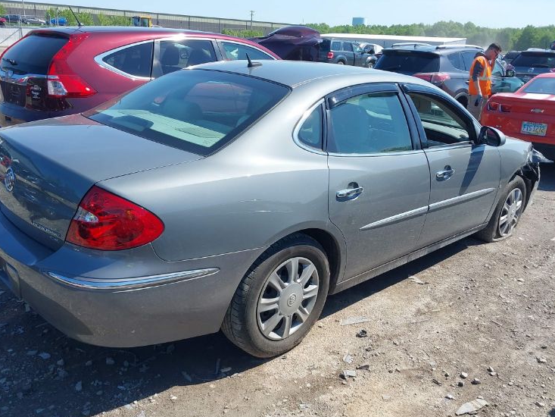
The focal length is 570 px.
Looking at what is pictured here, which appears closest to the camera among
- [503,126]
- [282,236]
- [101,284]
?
[101,284]

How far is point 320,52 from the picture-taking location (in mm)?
23095

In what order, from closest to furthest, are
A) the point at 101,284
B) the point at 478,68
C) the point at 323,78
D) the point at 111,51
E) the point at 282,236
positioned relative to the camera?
the point at 101,284 → the point at 282,236 → the point at 323,78 → the point at 111,51 → the point at 478,68

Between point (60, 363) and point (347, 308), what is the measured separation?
1.96 meters

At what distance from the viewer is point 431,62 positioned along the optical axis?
37.5ft

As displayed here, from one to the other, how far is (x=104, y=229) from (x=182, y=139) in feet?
2.66

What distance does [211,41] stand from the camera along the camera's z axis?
6.92 meters

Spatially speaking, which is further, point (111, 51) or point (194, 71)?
point (111, 51)

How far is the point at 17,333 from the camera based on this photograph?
3.49 metres

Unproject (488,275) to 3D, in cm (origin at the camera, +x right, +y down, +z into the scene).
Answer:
(180, 57, 486)

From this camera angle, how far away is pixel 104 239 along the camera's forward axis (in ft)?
8.73

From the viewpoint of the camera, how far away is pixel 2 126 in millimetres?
5988

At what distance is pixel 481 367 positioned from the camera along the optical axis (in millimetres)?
3504

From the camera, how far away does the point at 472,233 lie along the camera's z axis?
5.15 metres

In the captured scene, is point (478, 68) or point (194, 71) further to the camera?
point (478, 68)

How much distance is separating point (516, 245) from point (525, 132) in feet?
10.5

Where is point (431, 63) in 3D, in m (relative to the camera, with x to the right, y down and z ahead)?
(3.09, -2.90, 11.43)

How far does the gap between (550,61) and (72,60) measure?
13853 millimetres

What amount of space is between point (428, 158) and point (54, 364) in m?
2.84

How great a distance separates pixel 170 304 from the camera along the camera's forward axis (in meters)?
2.80

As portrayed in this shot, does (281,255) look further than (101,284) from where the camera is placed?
Yes

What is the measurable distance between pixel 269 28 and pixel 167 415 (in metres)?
70.6

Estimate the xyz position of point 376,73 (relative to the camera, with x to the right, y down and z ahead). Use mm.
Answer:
(722, -978, 4166)
